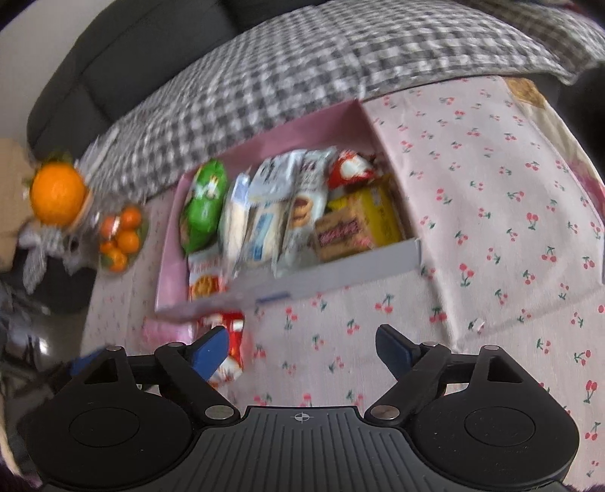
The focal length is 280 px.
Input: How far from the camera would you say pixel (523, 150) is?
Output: 0.21 metres
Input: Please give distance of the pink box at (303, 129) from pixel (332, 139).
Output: 0.04 metres
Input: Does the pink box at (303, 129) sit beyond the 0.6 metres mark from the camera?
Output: no
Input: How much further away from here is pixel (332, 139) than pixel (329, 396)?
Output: 0.12 metres
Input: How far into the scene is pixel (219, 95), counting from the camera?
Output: 0.36 metres
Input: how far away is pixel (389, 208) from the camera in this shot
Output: 0.22 metres
